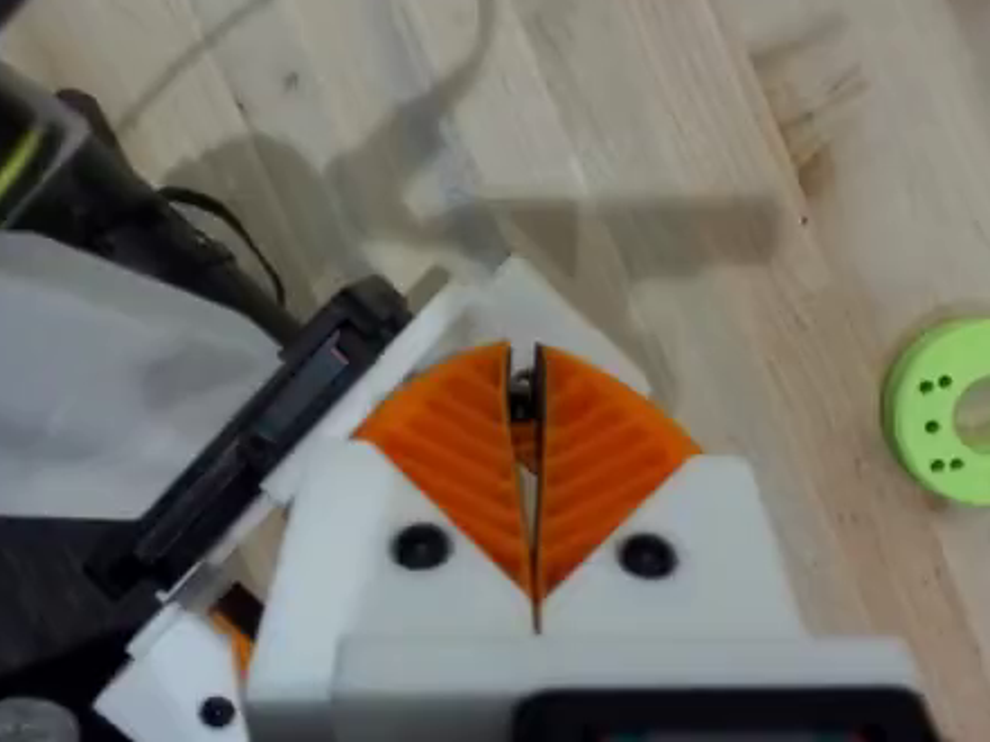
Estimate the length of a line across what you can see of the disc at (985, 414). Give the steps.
Real size ~ 8.6 cm
Edge pixels: (985, 320), (985, 504)
Size in the image = 504 - 320 = 184 px
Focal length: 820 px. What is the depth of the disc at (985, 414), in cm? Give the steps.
Distance = focal length * real size / size in the image = 820 * 8.6 / 184 = 38.3 cm
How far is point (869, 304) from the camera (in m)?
0.393
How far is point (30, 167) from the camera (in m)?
0.111
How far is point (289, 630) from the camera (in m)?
0.113
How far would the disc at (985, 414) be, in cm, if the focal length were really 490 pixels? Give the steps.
Distance = focal length * real size / size in the image = 490 * 8.6 / 184 = 22.9 cm
